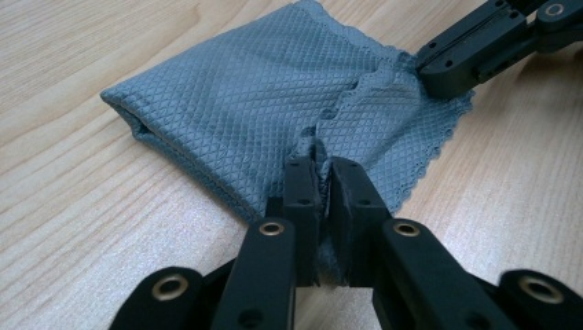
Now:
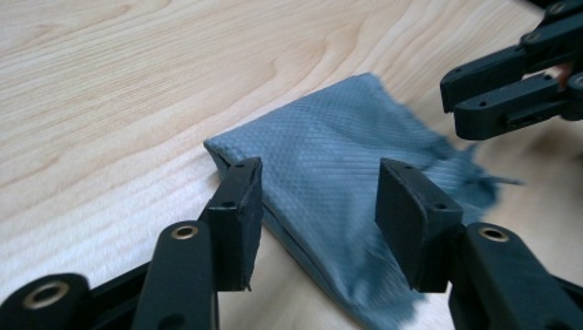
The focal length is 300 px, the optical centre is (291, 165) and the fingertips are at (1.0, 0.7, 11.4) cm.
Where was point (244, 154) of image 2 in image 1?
[144, 99]
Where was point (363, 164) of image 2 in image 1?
[303, 90]
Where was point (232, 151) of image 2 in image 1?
[131, 98]
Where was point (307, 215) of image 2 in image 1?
[230, 155]
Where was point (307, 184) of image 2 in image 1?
[231, 122]
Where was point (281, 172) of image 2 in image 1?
[194, 112]
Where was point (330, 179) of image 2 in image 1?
[262, 112]
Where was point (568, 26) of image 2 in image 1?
out of view
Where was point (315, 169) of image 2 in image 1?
[241, 104]
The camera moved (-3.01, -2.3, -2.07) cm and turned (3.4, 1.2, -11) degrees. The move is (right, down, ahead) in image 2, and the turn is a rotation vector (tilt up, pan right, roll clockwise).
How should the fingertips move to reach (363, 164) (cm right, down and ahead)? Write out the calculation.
In image 1: (303, 90)
Lens distortion: small
Corrected for the turn = (303, 90) rotated by (-3.4, -1.2, 11) degrees = (309, 112)
Shift in x = 309 − 363 = -54 px
Pixels from centre = 309 − 291 = 18 px
Depth = (focal length × move right − pixels from centre × move ahead) ÷ shift = (300 × (-3.01) − 18 × (-2.07)) ÷ (-54) = (-903 − (-37.26)) ÷ (-54) = -865.74 ÷ (-54) = 16.0 cm
Right of the camera = (x − centre x) × depth ÷ focal length = (363 − 291) × 16.0 ÷ 300 = 3.8 cm
Down from the camera = (y − centre y) × depth ÷ focal length = (164 − 165) × 16.0 ÷ 300 = -0.1 cm
From the fingertips = (right, down, depth) − fingertips = (3.8, -0.1, 16.0) − (1.0, 0.7, 11.4) = (2.8, -0.8, 4.6) cm
Is that point where the fingertips would close? no
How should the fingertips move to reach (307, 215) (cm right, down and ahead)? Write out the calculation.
In image 1: (230, 155)
Lens distortion: small
Corrected for the turn = (230, 155) rotated by (-3.4, -1.2, 11) degrees = (225, 161)
Shift in x = 225 − 307 = -82 px
Pixels from centre = 225 − 291 = -66 px
Depth = (focal length × move right − pixels from centre × move ahead) ÷ shift = (300 × (-3.01) − (-66) × (-2.07)) ÷ (-82) = (-903 − 136.62) ÷ (-82) = -1039.62 ÷ (-82) = 12.7 cm
Right of the camera = (x − centre x) × depth ÷ focal length = (307 − 291) × 12.7 ÷ 300 = 0.7 cm
Down from the camera = (y − centre y) × depth ÷ focal length = (215 − 165) × 12.7 ÷ 300 = 2.1 cm
From the fingertips = (right, down, depth) − fingertips = (0.7, 2.1, 12.7) − (1.0, 0.7, 11.4) = (-0.3, 1.4, 1.3) cm
Is that point where the fingertips would close? maybe
